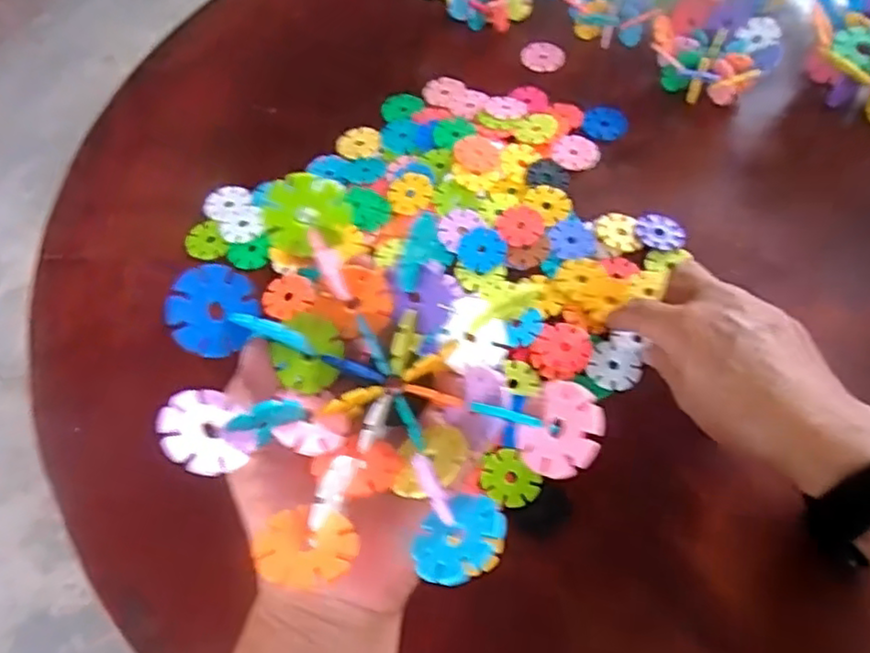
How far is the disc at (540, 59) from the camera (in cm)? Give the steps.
Endpoints: (519, 57), (565, 57)
Real span ≈ 3.8 cm
Span in pixels = 565 - 519 = 46 px
Focal length ≈ 660 px
Depth = focal length · real span / span in pixels = 660 · 3.8 / 46 = 54.5 cm
